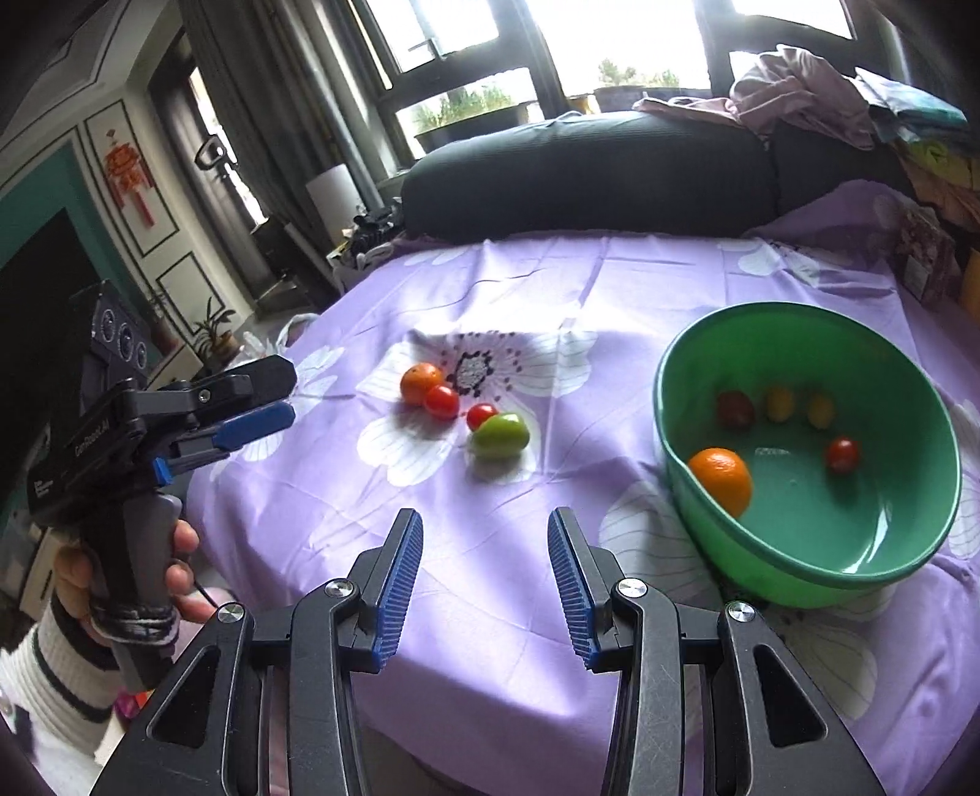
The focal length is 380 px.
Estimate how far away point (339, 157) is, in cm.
105.8
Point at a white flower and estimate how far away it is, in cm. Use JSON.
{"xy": [314, 382], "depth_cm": 45.2}
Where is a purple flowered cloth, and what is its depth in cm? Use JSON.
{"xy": [556, 330], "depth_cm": 32.7}
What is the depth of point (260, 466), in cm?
34.9
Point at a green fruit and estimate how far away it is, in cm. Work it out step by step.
Pixel: (501, 438)
Opposite edges: (470, 440), (529, 432)
Size in pixels = sqrt((529 - 470)^2 + (440 - 432)^2) = 60 px
Actual size: about 4.4 cm
Distance = focal length * actual size / size in pixels = 380 * 4.4 / 60 = 27.9 cm
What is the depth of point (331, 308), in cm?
63.6
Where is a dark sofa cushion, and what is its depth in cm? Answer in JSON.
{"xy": [631, 169], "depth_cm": 48.0}
